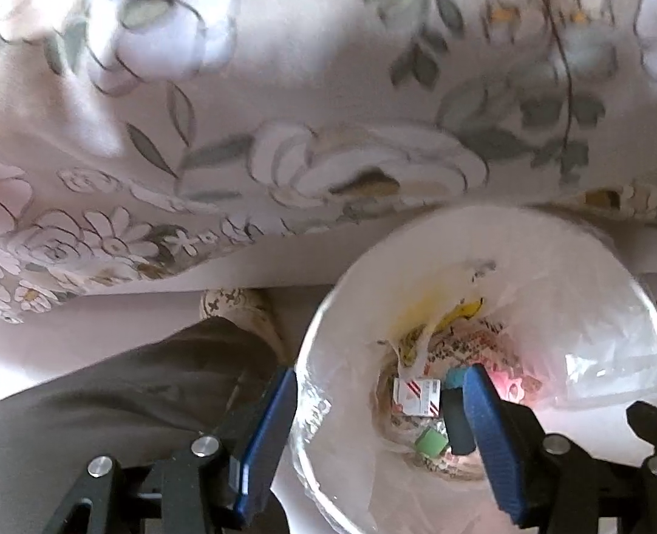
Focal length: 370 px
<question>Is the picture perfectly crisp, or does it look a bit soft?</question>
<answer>It looks a bit soft, without much fine detail.</answer>
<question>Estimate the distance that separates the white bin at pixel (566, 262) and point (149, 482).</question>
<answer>276 millimeters</answer>
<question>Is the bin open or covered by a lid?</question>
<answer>Open, with no lid on it</answer>
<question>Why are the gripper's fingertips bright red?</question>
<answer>They aren't red; they're blue and black.</answer>
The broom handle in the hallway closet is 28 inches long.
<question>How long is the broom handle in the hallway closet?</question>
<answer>28 inches</answer>
